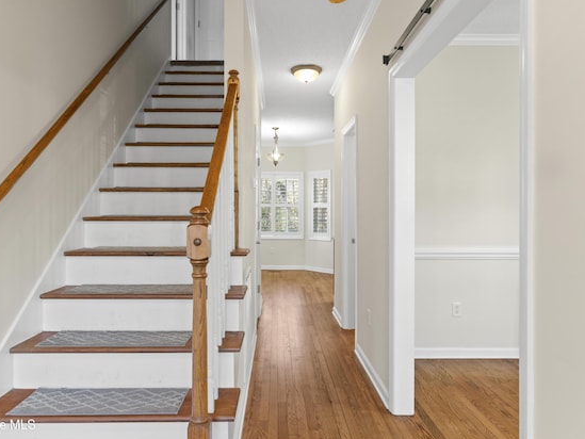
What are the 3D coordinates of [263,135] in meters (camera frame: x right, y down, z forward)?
(-0.59, -1.71, 7.98)

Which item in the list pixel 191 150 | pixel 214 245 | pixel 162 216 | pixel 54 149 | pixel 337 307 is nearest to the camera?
pixel 214 245

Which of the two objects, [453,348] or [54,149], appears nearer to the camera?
[54,149]

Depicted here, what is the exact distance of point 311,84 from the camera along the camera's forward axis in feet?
15.3

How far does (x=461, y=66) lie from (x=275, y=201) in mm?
5806

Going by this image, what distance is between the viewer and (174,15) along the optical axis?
5.02m

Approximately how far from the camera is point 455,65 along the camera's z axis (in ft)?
11.3

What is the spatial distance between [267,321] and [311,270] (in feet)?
13.4

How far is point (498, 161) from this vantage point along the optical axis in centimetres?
345

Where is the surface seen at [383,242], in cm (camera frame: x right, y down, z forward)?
(63, 16, 274)

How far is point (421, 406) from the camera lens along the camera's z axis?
2.60m

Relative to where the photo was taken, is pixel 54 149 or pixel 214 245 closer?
pixel 214 245

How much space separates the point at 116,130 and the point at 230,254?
161 centimetres

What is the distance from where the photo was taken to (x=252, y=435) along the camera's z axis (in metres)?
2.23

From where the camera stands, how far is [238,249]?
2.24m

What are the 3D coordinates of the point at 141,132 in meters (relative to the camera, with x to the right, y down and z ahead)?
(-1.30, -0.74, 3.31)

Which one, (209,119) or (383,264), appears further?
(209,119)

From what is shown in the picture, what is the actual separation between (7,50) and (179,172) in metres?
1.30

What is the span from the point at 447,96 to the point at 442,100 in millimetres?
52

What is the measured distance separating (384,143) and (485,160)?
1.28 m

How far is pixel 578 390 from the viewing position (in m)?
1.04

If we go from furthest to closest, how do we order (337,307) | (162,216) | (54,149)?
(337,307) > (162,216) > (54,149)

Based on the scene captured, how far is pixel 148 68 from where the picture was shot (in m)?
3.77
